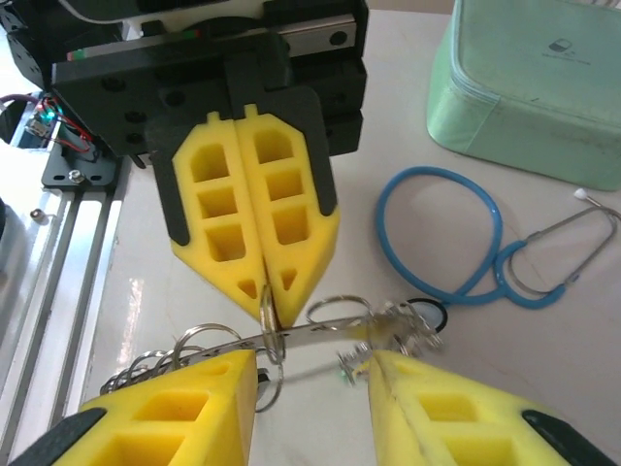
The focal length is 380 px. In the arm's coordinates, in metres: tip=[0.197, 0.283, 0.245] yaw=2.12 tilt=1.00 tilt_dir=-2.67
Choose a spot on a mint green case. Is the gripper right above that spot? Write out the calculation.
Mint green case: at (525, 92)
Going straight down, the gripper lands at: (275, 428)
Gap right in the image ≈ 0.236 m
Gap up in the image ≈ 0.305 m
Image right, in the arm's axes = (cos(yaw), sin(yaw)) = (cos(2.12), sin(2.12)) = (-0.522, 0.853)
Image up, in the arm's axes = (-sin(yaw), cos(yaw)) = (-0.853, -0.522)
Move = gap right · image right + gap up · image up = 0.236 · (-0.522, 0.853) + 0.305 · (-0.853, -0.522) = (-0.383, 0.042) m
Target = tip + move = (0.197, 0.283) + (-0.383, 0.042) = (-0.186, 0.325) m
Distance to move = √((-0.383)² + 0.042²) = 0.385 m
Lined up (within 0.02 m)? 0.385 ≥ 0.02, so no
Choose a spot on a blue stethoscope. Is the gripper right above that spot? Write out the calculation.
Blue stethoscope: at (497, 256)
Going straight down, the gripper lands at: (275, 428)
Gap right in the image ≈ 0.215 m
Gap up in the image ≈ 0.157 m
Image right, in the arm's axes = (cos(yaw), sin(yaw)) = (cos(2.12), sin(2.12)) = (-0.522, 0.853)
Image up, in the arm's axes = (-sin(yaw), cos(yaw)) = (-0.853, -0.522)
Move = gap right · image right + gap up · image up = 0.215 · (-0.522, 0.853) + 0.157 · (-0.853, -0.522) = (-0.246, 0.101) m
Target = tip + move = (0.197, 0.283) + (-0.246, 0.101) = (-0.049, 0.384) m
Distance to move = √((-0.246)² + 0.101²) = 0.266 m
Lined up (within 0.02 m)? 0.266 ≥ 0.02, so no
